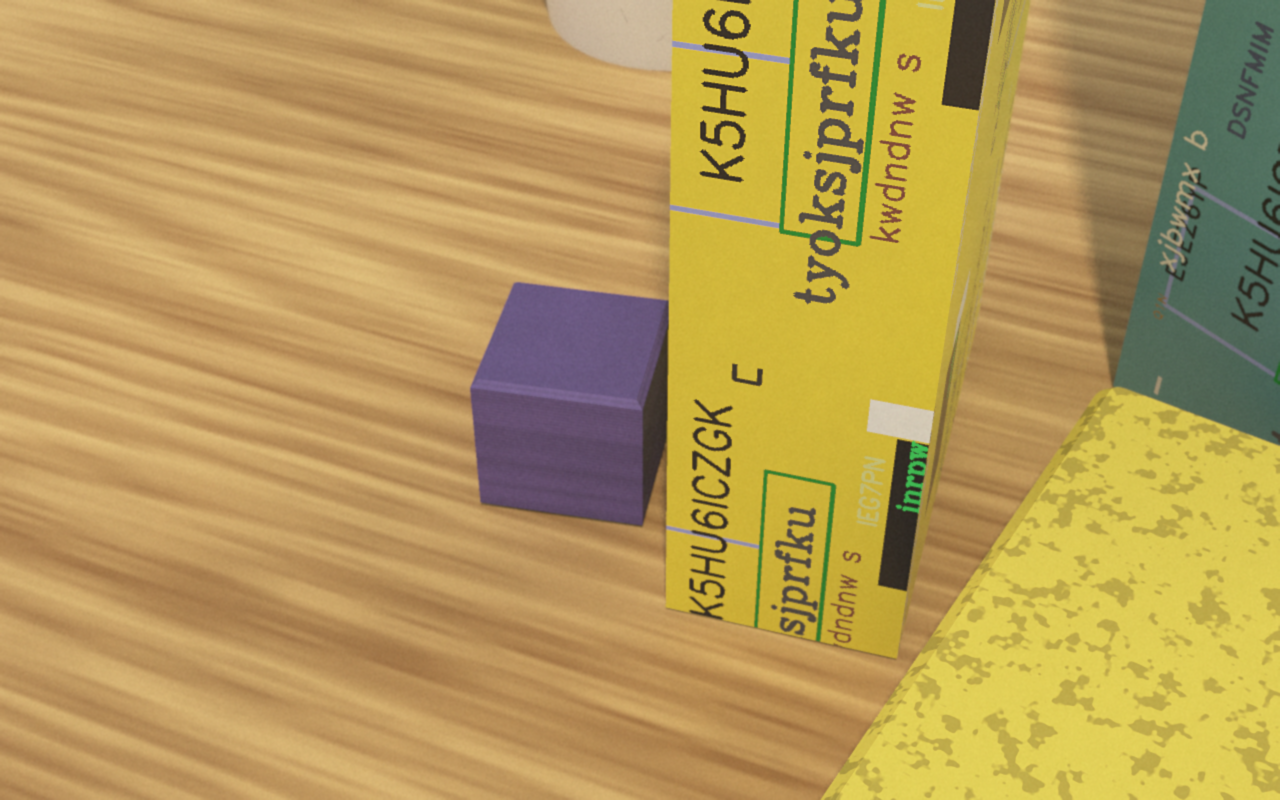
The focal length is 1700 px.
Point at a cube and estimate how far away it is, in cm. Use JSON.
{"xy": [573, 403], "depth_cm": 26.3}
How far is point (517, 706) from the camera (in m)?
0.252
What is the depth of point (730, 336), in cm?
22.6
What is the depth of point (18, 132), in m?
0.369
